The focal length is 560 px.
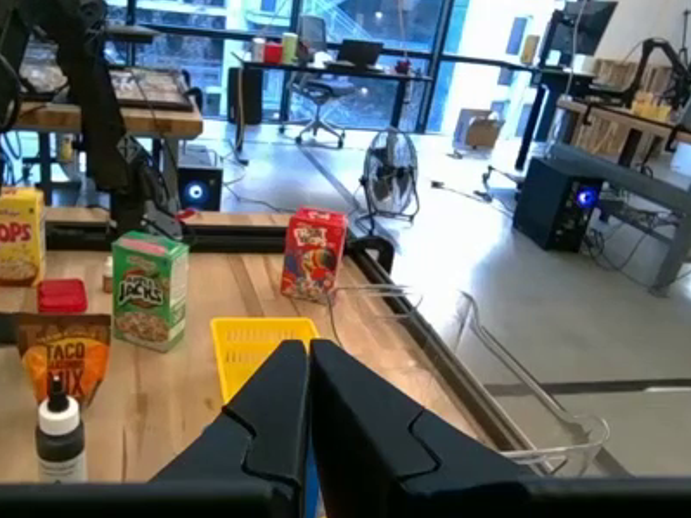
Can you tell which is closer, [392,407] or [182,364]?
[392,407]

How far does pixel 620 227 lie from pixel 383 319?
325.2 cm

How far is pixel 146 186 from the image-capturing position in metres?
0.801

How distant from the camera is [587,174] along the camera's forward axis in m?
3.367

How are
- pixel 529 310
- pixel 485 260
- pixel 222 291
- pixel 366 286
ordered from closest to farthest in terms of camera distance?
1. pixel 222 291
2. pixel 366 286
3. pixel 529 310
4. pixel 485 260

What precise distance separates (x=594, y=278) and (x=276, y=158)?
2179mm

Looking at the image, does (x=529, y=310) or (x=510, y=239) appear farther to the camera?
(x=510, y=239)

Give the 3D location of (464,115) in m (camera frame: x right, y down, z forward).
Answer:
(0.967, -1.187, 4.895)

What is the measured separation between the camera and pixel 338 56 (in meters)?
3.991

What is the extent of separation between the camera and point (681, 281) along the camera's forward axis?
3412 millimetres

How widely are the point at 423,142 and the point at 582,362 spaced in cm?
305.2

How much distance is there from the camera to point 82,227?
838 mm

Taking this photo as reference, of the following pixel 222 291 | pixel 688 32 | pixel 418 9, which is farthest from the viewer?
pixel 418 9

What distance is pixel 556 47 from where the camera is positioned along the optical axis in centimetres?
381.7

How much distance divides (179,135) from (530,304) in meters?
1.853

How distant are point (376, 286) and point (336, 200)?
2.620 metres

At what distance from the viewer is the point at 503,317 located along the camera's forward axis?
8.589 feet

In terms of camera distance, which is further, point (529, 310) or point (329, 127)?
point (329, 127)

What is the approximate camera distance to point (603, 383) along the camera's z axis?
2.267 metres

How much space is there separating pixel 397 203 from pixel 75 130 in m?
2.218

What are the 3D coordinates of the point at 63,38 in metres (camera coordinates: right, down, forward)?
(-0.323, -0.253, 0.614)

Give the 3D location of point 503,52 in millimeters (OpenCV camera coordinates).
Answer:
(1212, -1611, 4674)

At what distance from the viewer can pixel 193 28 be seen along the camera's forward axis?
3.820 meters
